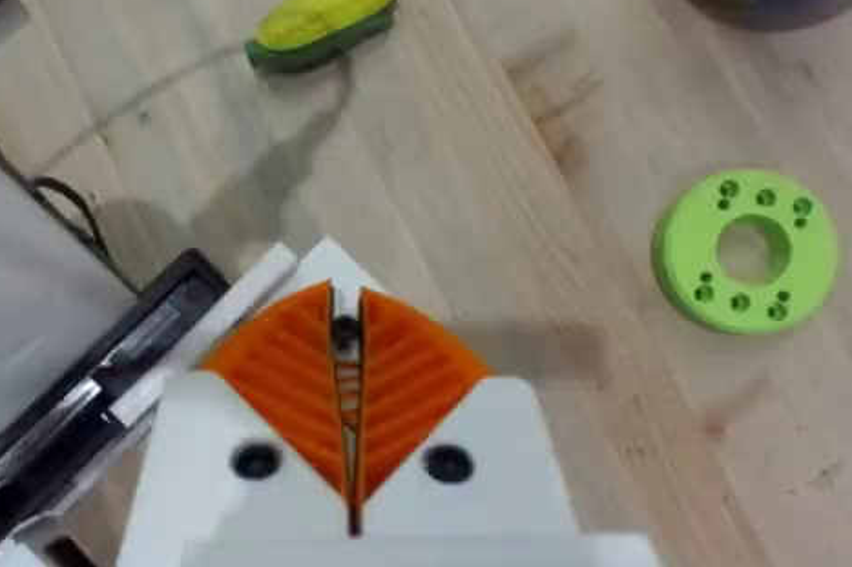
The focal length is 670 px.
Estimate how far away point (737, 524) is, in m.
0.359
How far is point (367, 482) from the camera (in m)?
0.117
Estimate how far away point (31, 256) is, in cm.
16.9
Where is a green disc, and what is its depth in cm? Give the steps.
Position in the image: (754, 197)
Edge pixels: (746, 168), (746, 332)
Size in the image = 332 − 168 = 164 px
Actual size ≈ 8.7 cm
Depth = focal length × actual size ÷ size in the image = 670 × 8.7 ÷ 164 = 35.5 cm
